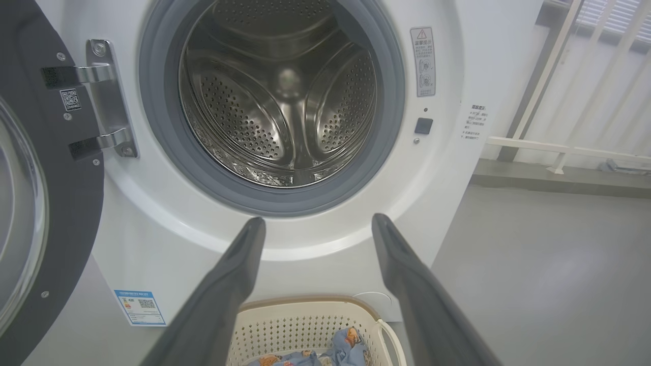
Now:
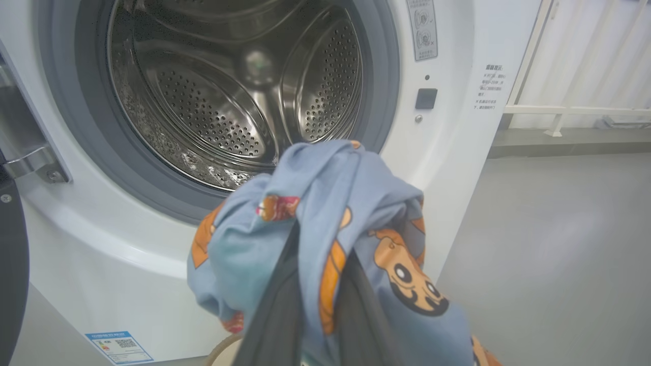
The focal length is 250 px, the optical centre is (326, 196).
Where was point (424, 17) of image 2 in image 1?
[427, 65]
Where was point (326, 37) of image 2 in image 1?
[349, 64]
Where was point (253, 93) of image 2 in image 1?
[281, 104]
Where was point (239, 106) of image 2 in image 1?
[267, 113]
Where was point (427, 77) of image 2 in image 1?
[425, 109]
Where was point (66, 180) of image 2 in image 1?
[135, 155]
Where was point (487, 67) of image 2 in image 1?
[473, 106]
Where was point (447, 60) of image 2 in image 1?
[442, 98]
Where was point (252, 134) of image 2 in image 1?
[274, 139]
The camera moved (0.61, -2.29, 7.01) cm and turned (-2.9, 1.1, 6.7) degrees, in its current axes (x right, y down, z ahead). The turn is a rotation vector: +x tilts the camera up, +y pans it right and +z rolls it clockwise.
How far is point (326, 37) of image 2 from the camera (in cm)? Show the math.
Match in image 1: (349, 64)
Lens distortion: small
Without the rotation = (349, 64) rotated by (2.9, -1.1, -6.7) degrees = (328, 46)
Disparity in y = 46 − 37 = 9 px, too small to triangulate
Depth by eye ≈ 52.0 cm
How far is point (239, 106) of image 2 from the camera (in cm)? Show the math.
Match in image 1: (267, 113)
Lens distortion: small
Without the rotation = (267, 113) rotated by (2.9, -1.1, -6.7) degrees = (251, 106)
Disparity in x = 251 − 239 = 12 px
Pixels from centre = 251 − 326 = -75 px
Depth = (focal length × move right − pixels from centre × move ahead) / disparity = (250 × 0.61 − (-75) × 7.01) / 12 = (152.5 − (-525.75)) / 12 = 678.25 / 12 = 56.5 cm
